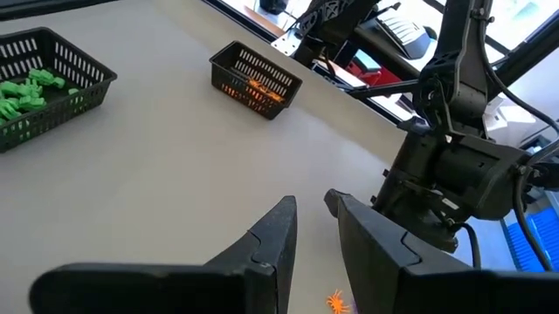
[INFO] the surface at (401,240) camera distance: 0.07 m
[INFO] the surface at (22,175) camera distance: 0.28 m
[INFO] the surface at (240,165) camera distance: 0.42 m
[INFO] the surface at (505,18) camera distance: 2.76 m
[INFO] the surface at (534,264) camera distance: 2.00 m
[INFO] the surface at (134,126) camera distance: 0.38 m
